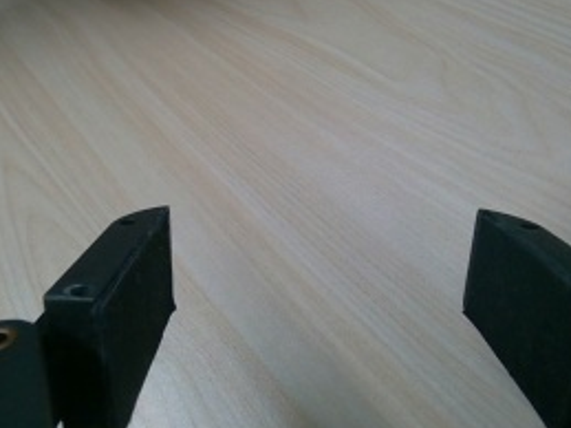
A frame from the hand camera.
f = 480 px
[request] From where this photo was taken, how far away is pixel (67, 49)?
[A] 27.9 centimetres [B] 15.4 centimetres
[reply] [A]
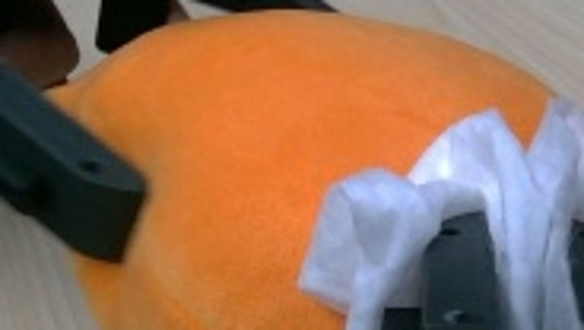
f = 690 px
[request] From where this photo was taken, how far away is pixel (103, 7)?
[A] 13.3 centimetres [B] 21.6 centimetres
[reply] [B]
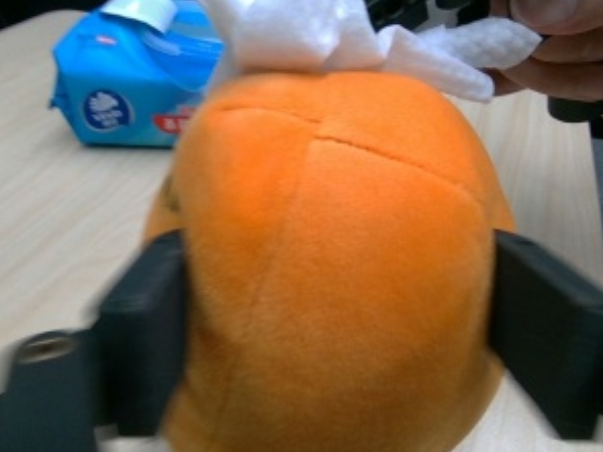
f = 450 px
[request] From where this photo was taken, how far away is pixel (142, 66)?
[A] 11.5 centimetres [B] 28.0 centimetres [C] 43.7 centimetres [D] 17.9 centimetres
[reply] [B]
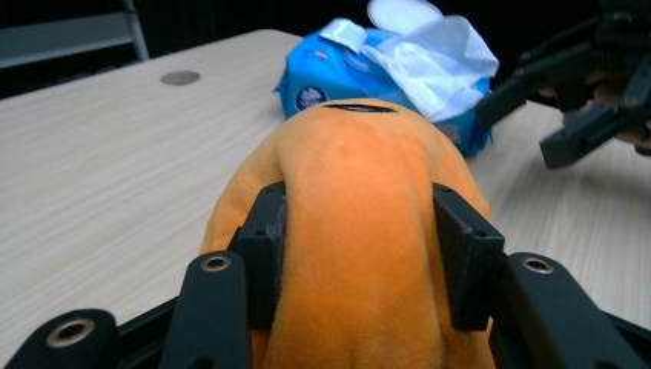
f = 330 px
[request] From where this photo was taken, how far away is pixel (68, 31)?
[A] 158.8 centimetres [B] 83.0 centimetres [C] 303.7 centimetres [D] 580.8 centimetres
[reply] [A]
